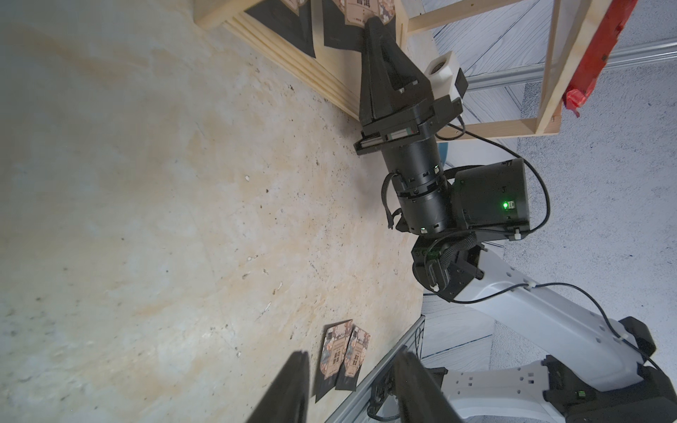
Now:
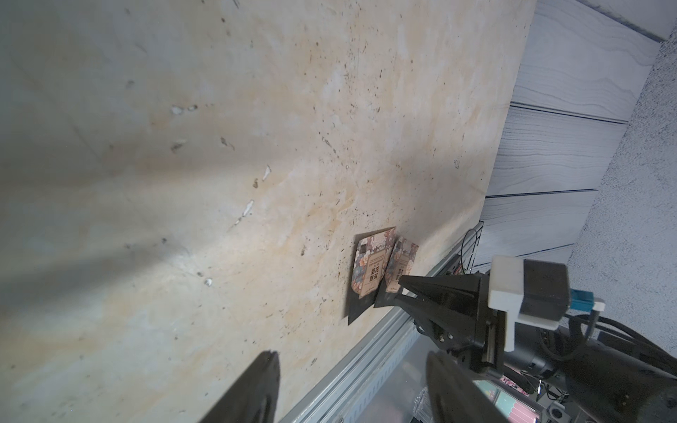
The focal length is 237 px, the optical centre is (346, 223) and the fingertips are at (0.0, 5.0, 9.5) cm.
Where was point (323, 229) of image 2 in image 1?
[305, 320]
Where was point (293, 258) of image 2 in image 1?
[285, 341]
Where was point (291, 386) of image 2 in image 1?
out of view
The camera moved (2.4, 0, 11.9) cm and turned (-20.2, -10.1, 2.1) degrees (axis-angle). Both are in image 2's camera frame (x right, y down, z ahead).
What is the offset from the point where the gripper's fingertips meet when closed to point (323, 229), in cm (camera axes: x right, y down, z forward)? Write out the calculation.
Match in image 1: (305, 320)
Lens distortion: small
With the camera's turn undone = (305, 320) rotated by (20.2, 10.1, -2.1) degrees = (351, 231)
Shift in x = 351 - 323 = 28 px
Pixels from centre = 351 - 346 = 5 px
Depth = (focal length × move right - pixels from centre × move ahead) / shift = (237 × 2.4 - 5 × 11.9) / 28 = (568.8 - 59.5) / 28 = 509.3 / 28 = 18.2 cm
Right of the camera = (x - centre x) × depth / focal length = (323 - 346) × 18.2 / 237 = -1.8 cm
Down from the camera = (y - centre y) × depth / focal length = (229 - 223) × 18.2 / 237 = 0.5 cm
From the fingertips = (right, down, depth) - fingertips = (-1.8, 0.5, 18.2) - (0.0, 5.0, 9.5) = (-1.8, -4.5, 8.7) cm
Between the fingers? no
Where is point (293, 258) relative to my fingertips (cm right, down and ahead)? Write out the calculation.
Match in image 1: (285, 341)
Lens distortion: small
With the camera's turn undone = (285, 341) rotated by (20.2, 10.1, -2.1) degrees = (335, 248)
Shift in x = 335 - 293 = 42 px
Pixels from centre = 335 - 346 = -11 px
Depth = (focal length × move right - pixels from centre × move ahead) / shift = (237 × 2.4 - (-11) × 11.9) / 42 = (568.8 - (-130.9)) / 42 = 699.7 / 42 = 16.7 cm
Right of the camera ≈ -3.8 cm
Down from the camera ≈ 2.3 cm
From the fingertips = (right, down, depth) - fingertips = (-3.8, 2.3, 16.7) - (0.0, 5.0, 9.5) = (-3.8, -2.7, 7.2) cm
Between the fingers? no
